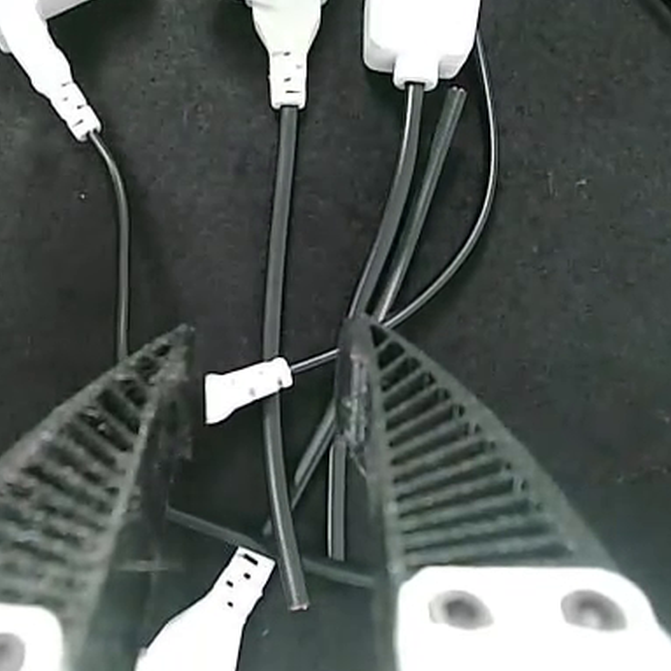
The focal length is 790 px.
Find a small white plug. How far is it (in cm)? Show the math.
Position in the image: (239, 389)
Edges: (205, 402), (286, 361)
Size in the image = √((286 − 205)² + (402 − 361)²) = 91 px
Physical size ≈ 2.2 cm
Depth = focal length × physical size ÷ size in the image = 790 × 2.2 ÷ 91 = 19.1 cm
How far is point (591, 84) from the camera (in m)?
0.23
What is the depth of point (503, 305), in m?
0.21
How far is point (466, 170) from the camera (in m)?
0.22
